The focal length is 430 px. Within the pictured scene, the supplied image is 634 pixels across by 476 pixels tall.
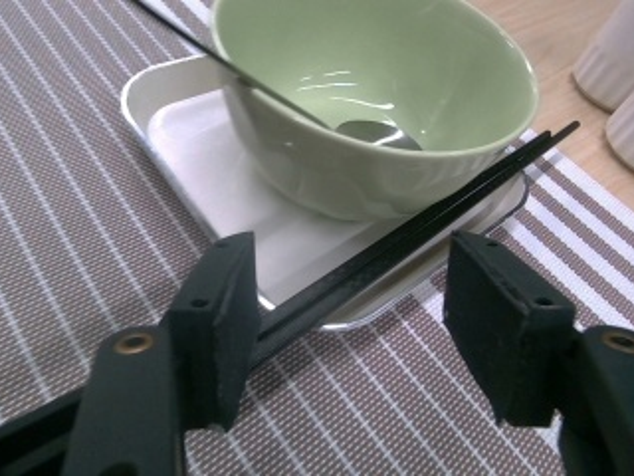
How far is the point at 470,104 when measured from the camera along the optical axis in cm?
19.2

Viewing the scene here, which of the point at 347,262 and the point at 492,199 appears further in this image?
the point at 492,199

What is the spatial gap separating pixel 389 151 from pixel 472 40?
10.4cm

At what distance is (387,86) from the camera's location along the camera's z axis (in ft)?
0.712

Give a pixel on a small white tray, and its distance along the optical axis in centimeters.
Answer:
(189, 127), 20.4 centimeters

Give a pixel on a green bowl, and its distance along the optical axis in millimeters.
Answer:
(367,98), 221 millimeters

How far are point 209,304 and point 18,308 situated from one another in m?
0.110

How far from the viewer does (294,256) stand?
0.577ft

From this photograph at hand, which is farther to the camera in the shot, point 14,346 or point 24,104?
point 24,104

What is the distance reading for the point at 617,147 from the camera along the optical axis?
262mm

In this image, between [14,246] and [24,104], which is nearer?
[14,246]

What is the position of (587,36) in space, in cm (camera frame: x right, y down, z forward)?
(22.8, -17.0, 36.3)

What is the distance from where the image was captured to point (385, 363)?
0.158 metres

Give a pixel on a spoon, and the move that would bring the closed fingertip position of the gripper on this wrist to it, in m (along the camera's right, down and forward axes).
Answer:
[367, 127], offset (0.015, -0.059, 0.087)

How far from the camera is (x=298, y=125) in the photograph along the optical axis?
0.123m

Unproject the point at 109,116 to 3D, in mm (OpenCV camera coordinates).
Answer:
(-97, -57, 200)

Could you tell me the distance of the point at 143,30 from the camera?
0.797 feet

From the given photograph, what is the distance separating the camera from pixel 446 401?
0.509 ft

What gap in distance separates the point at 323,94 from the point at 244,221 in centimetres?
8.1

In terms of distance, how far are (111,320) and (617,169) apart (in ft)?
0.936
